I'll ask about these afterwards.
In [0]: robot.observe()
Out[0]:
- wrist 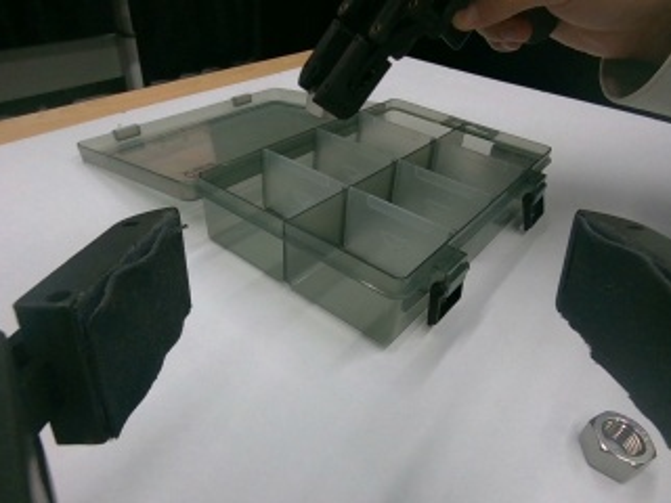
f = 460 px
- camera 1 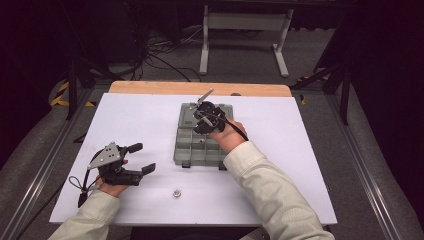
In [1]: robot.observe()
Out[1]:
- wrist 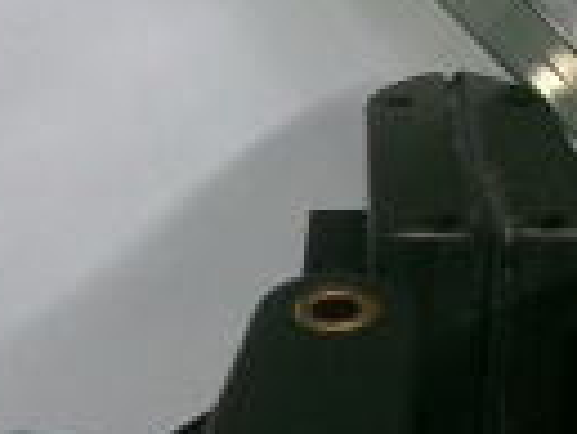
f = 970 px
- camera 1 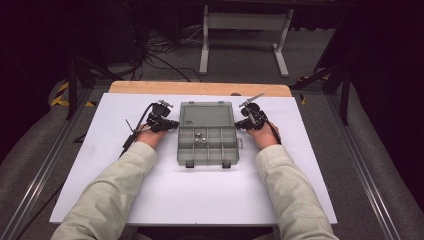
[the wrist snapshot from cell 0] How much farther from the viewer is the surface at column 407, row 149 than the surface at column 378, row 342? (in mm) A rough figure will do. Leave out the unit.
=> 108
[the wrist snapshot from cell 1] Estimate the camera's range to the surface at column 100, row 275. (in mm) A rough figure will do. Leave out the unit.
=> 105
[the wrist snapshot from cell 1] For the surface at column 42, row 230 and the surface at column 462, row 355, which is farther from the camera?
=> surface at column 42, row 230
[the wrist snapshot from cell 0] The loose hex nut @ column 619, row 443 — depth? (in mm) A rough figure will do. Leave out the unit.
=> 167
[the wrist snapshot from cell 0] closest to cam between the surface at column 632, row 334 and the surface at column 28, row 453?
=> surface at column 28, row 453
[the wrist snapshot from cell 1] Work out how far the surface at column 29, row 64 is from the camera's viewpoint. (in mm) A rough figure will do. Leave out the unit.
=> 111
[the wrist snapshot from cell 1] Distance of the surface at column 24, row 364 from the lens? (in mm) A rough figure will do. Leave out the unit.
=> 101
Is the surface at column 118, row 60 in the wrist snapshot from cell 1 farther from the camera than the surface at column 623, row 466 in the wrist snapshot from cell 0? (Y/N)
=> N
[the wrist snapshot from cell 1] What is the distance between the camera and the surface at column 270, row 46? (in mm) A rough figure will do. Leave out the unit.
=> 115
